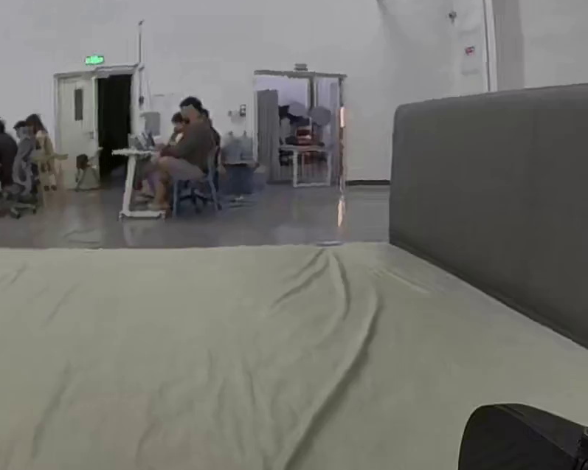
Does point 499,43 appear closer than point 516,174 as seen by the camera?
No

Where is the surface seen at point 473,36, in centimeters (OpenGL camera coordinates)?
(360.3, 370.0, -712.8)

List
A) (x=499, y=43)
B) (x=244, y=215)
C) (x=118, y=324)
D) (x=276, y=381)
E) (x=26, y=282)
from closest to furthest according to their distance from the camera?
(x=276, y=381), (x=118, y=324), (x=26, y=282), (x=244, y=215), (x=499, y=43)

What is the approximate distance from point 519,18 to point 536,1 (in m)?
0.535

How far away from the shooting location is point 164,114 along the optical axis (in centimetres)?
657.8

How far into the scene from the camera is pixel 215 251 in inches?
54.14

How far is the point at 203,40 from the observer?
650.4 centimetres

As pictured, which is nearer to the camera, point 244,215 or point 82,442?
point 82,442

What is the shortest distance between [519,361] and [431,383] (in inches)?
7.80

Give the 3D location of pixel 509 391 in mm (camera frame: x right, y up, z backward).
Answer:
(354, -252, -603)

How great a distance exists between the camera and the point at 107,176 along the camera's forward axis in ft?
22.530

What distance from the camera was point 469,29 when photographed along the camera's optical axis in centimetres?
717.4

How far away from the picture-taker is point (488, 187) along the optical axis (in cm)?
100.5

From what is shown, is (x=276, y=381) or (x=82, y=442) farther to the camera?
(x=276, y=381)

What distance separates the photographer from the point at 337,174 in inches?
304.89

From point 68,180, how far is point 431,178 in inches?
258.89

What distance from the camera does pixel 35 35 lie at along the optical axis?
18.444ft

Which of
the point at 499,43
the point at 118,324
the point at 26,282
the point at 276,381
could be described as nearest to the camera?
the point at 276,381

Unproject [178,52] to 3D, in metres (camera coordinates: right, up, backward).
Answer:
(-1.893, 3.097, -6.428)

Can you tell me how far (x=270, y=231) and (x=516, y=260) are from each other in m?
3.306

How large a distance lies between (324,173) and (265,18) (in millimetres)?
3015

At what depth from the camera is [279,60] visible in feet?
22.796

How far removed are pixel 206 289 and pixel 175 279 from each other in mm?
122
